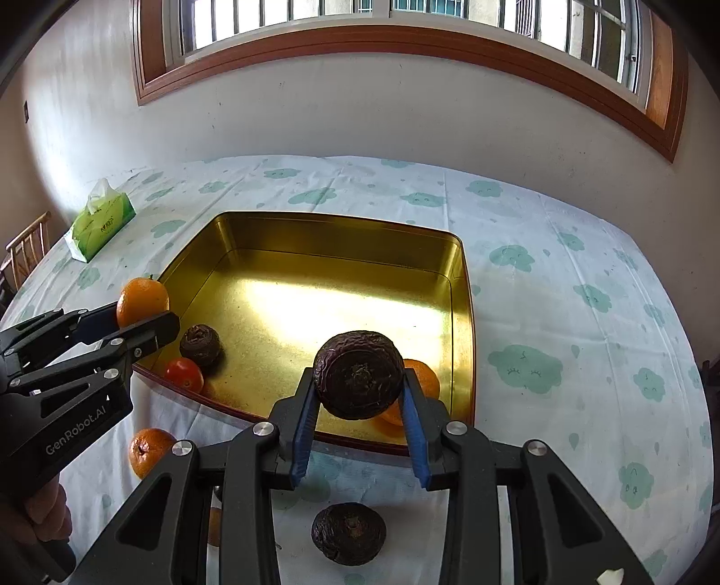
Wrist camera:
For the dark wrinkled passion fruit near [358, 366], the width is three centimetres.
The distance between the lens and the dark wrinkled passion fruit near [358, 366] is ten centimetres.
